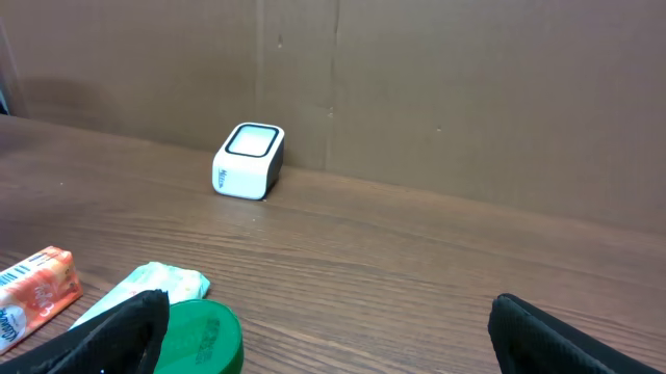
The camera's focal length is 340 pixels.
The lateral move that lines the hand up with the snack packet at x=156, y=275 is 169 millimetres to the left.
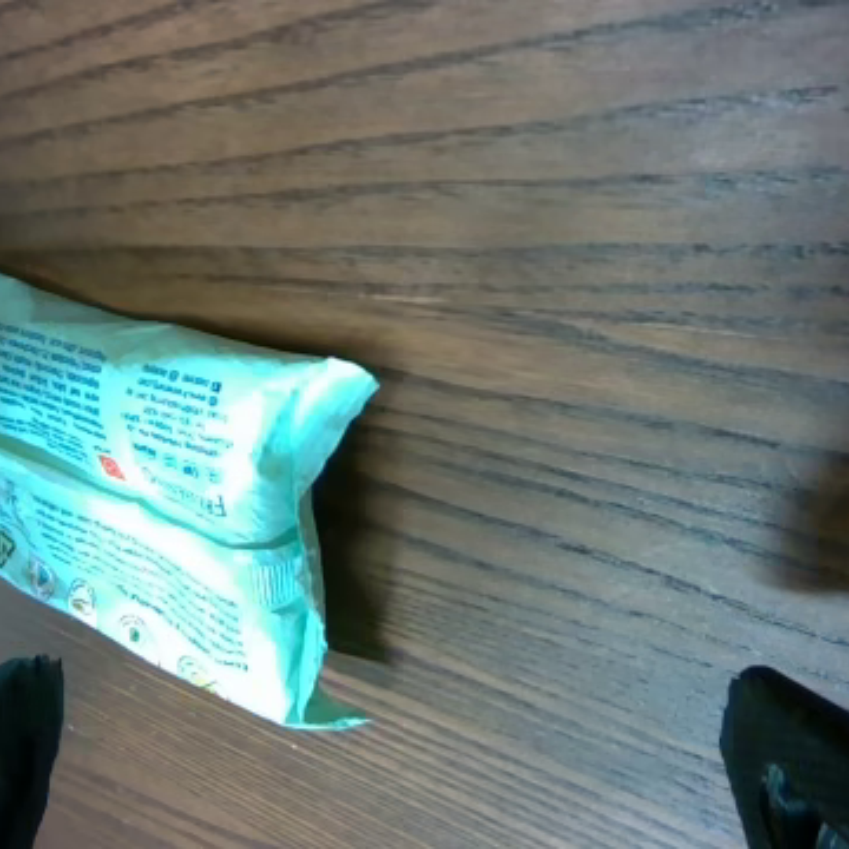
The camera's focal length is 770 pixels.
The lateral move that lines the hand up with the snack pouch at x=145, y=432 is 42 millimetres to the left.
